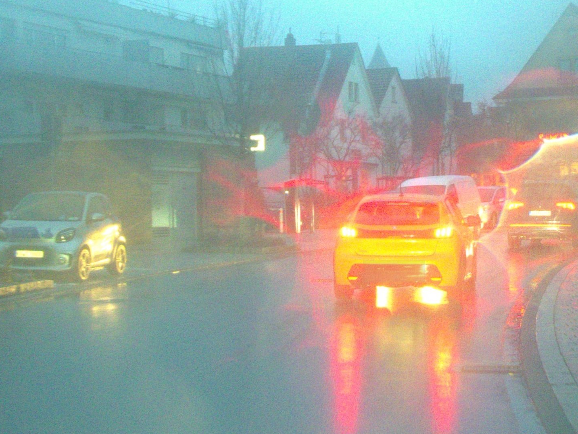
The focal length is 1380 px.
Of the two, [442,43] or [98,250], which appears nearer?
[98,250]

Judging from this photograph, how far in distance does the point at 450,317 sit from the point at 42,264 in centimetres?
870

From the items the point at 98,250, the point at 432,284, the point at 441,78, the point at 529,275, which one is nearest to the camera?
the point at 432,284

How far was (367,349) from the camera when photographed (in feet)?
57.1

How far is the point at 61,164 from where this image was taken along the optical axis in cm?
3772

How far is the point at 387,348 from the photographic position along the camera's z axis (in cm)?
1741

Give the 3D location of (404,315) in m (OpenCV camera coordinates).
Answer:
(1.45, 1.23, 17.31)

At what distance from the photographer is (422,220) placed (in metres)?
17.4

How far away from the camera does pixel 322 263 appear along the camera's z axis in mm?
17428

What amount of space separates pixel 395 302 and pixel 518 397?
7245mm

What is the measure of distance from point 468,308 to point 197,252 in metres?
16.5

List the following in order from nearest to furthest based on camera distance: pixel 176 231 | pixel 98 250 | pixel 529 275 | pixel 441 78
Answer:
pixel 98 250 < pixel 529 275 < pixel 176 231 < pixel 441 78

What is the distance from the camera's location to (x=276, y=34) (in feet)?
113

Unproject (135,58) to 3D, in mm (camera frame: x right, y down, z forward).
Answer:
(-7197, -7370, 65006)

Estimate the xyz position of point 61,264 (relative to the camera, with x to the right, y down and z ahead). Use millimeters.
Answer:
(-3828, 791, 23341)

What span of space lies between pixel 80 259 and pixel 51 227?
721 millimetres

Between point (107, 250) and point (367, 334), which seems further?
point (107, 250)

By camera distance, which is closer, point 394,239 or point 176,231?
point 394,239

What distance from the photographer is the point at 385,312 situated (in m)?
17.4

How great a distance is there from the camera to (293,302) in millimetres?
17440

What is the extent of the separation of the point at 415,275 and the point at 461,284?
59 centimetres

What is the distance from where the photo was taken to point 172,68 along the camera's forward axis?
65.3 metres

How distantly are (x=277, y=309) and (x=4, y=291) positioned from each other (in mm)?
4786
